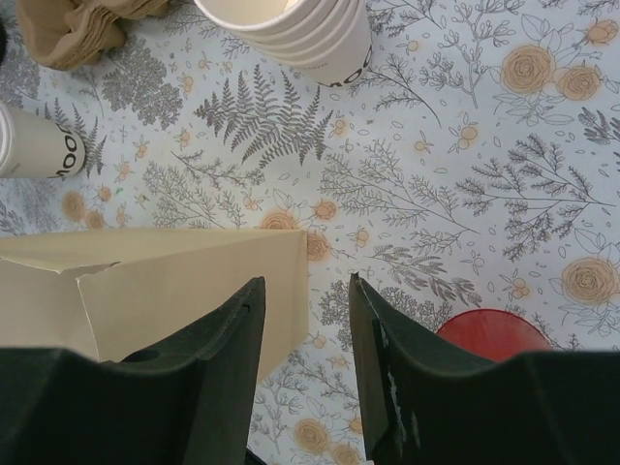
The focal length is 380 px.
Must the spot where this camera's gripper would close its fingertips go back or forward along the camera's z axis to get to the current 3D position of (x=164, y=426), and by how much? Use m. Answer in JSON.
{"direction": "back", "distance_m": 0.093}

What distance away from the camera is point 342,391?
0.389 m

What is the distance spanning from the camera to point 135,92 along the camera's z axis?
0.443 metres

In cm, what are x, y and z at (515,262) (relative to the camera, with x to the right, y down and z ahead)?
(17.8, 2.2, 32.7)

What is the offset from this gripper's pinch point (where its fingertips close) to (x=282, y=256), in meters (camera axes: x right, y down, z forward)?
(-0.022, -0.003, 0.169)

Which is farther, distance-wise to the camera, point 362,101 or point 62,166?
point 62,166

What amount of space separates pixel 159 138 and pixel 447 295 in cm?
35.4

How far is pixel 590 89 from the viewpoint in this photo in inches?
11.78

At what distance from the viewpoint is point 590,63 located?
0.298 metres

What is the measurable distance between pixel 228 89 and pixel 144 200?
0.538 ft

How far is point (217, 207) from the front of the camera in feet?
1.374

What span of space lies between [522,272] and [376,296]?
0.853 feet

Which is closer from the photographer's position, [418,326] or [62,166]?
[418,326]

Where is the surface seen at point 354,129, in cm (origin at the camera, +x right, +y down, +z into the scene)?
(4.2, -10.2, 36.3)

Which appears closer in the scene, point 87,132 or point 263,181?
point 263,181

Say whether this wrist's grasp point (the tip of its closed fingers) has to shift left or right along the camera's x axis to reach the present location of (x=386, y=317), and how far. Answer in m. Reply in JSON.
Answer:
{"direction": "right", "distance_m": 0.022}

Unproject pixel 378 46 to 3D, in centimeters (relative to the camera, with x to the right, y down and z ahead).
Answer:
(6.3, -17.6, 35.0)

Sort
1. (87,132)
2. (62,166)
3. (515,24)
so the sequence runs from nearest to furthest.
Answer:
(515,24) < (62,166) < (87,132)

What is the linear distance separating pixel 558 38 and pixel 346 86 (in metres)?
0.177

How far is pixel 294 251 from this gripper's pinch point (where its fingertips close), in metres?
0.200

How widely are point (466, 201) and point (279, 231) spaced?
181 mm

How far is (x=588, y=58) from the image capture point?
29.8 centimetres

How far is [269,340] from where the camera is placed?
0.934ft

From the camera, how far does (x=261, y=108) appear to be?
0.393 m

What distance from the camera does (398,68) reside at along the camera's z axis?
0.345 metres

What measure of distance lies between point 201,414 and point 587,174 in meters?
0.351

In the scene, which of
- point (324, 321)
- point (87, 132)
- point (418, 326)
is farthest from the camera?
point (87, 132)
